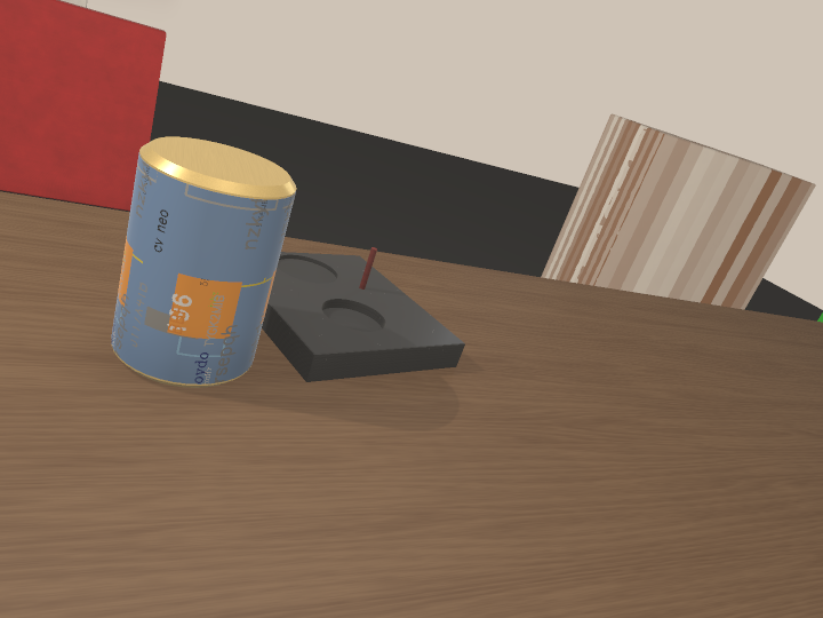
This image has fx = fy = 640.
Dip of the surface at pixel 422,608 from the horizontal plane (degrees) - 0°
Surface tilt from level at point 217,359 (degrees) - 90°
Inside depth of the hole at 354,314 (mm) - 7 mm
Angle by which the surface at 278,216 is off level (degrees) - 90°
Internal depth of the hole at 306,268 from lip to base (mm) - 3 mm
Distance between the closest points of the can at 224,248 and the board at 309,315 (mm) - 20 mm
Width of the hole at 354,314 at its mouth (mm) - 44 mm
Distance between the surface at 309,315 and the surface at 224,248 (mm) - 112 mm
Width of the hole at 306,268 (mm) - 47 mm
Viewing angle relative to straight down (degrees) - 68°
